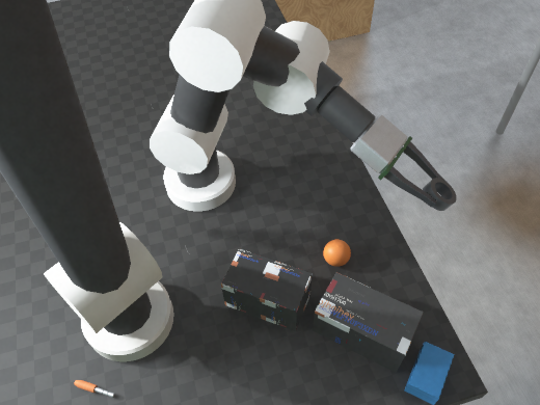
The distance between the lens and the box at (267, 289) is 72.9 centimetres.
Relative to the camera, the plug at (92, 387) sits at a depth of 70.8 centimetres.
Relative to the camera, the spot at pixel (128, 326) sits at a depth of 71.1 centimetres.
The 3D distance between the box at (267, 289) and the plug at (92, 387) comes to 28.0 centimetres.
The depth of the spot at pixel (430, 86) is 209.1 centimetres.
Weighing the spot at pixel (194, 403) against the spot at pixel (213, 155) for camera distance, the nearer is the spot at pixel (194, 403).
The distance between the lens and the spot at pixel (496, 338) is 145.8 centimetres.
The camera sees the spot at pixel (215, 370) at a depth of 73.1 centimetres.
